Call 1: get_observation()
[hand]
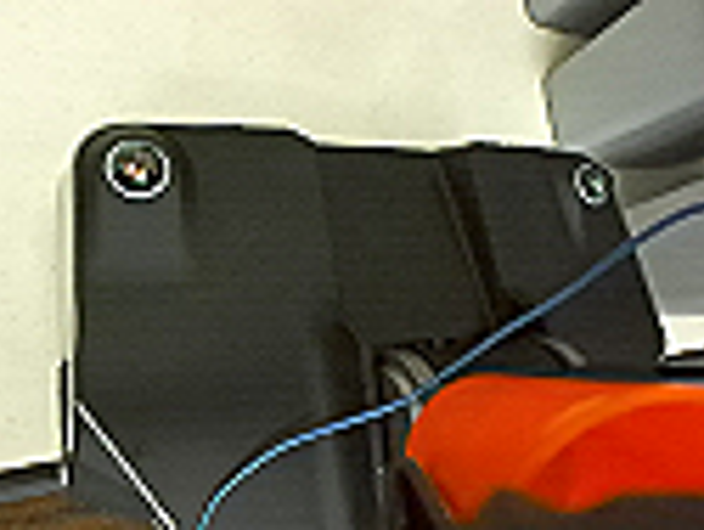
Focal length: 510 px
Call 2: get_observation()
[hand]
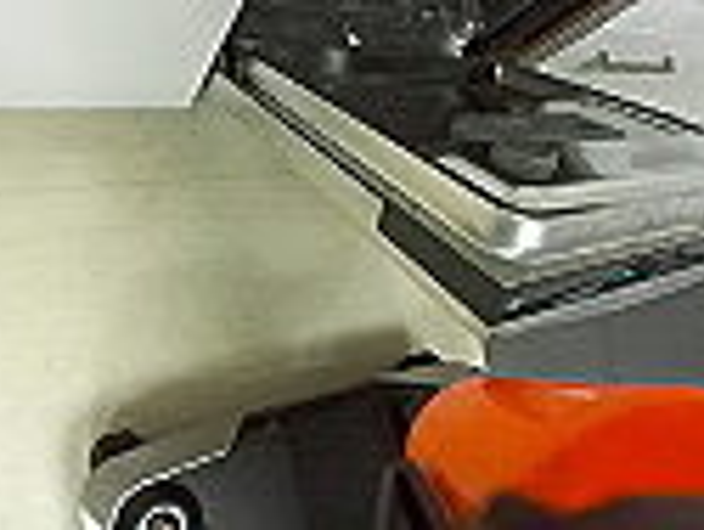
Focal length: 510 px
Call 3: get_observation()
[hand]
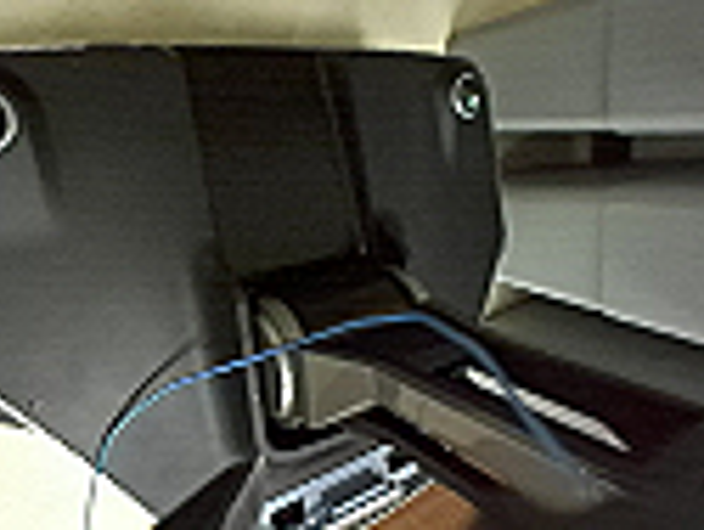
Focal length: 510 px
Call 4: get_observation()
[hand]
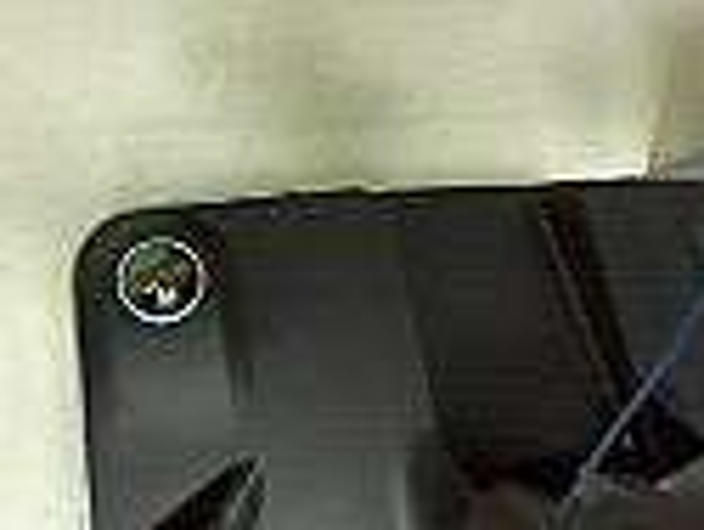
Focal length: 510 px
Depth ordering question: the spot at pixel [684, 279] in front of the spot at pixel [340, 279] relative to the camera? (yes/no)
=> no
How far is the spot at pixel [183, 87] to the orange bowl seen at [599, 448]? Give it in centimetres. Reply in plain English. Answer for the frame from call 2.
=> It comes to 83.3 cm.
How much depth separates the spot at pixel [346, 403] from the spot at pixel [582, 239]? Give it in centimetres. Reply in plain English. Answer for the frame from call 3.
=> Around 51.3 cm deeper.
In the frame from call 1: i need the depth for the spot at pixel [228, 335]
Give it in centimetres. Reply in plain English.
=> It's 43.6 cm away.
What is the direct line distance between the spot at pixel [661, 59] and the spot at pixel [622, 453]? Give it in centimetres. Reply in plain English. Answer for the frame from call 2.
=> 124.6 cm or so.
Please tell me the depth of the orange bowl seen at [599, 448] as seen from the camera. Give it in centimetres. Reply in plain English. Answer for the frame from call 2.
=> That's 9.4 cm.
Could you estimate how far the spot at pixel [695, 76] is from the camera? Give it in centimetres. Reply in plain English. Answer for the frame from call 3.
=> Roughly 67.5 cm from the viewpoint.
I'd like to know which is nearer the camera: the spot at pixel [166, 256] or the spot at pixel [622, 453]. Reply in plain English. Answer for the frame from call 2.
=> The nearer one is the spot at pixel [622, 453].
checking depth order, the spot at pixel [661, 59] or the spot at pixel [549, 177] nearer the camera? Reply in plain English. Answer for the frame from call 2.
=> That's the spot at pixel [549, 177].
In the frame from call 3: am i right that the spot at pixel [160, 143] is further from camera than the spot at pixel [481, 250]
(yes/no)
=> no
